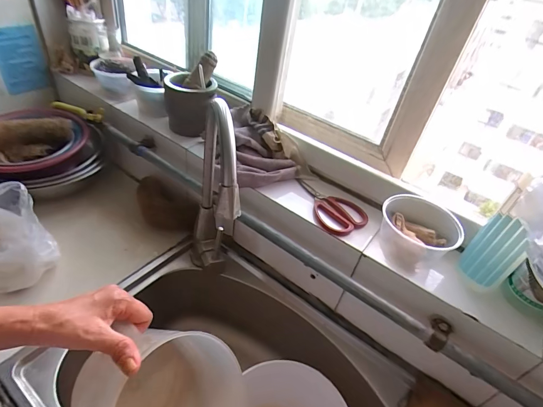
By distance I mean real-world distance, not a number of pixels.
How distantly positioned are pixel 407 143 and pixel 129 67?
25.56 inches

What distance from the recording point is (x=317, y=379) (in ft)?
1.754

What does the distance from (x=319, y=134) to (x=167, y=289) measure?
0.450 meters

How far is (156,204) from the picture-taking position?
2.316 feet

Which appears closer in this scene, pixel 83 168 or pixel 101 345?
pixel 101 345

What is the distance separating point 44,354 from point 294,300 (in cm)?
41.3

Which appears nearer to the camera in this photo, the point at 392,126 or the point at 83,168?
the point at 392,126

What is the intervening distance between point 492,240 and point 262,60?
49.8 cm

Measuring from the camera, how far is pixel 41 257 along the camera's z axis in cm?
55.3

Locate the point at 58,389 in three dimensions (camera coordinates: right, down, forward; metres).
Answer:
(-0.301, 0.263, 0.464)

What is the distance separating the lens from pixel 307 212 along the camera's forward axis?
2.280ft

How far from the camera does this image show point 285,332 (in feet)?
2.337

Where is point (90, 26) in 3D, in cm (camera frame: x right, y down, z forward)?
(-42.5, -41.4, 77.0)

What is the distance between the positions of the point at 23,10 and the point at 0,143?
1.035ft

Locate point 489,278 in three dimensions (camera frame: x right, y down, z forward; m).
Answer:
(0.307, 0.106, 0.464)

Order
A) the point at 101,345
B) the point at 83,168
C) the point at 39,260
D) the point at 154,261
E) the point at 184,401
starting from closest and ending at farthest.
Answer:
the point at 101,345, the point at 184,401, the point at 39,260, the point at 154,261, the point at 83,168

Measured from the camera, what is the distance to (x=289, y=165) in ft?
2.001

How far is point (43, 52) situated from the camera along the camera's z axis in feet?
2.631

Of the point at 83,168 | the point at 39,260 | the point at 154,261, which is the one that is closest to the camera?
the point at 39,260

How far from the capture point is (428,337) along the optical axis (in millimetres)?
444

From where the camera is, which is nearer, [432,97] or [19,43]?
[432,97]

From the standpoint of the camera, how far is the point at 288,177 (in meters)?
0.626

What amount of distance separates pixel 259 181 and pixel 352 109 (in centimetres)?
78.9
